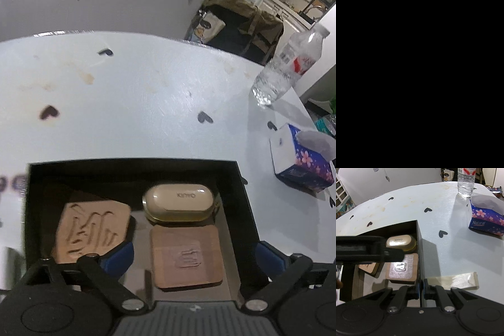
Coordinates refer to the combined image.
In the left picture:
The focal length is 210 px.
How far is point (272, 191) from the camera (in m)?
0.311
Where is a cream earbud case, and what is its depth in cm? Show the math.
Location: (178, 199)
Edge pixels: (142, 203), (215, 203)
Size in the image = 215 - 142 = 73 px
Real size ~ 7.1 cm
Depth = focal length * real size / size in the image = 210 * 7.1 / 73 = 20.4 cm
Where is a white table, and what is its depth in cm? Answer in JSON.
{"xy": [145, 103], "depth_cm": 27.6}
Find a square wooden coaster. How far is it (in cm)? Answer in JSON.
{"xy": [187, 257], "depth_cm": 20.2}
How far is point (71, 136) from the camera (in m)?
0.214
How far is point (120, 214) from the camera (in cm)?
18.7
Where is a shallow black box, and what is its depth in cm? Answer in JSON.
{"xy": [233, 196], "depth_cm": 21.0}
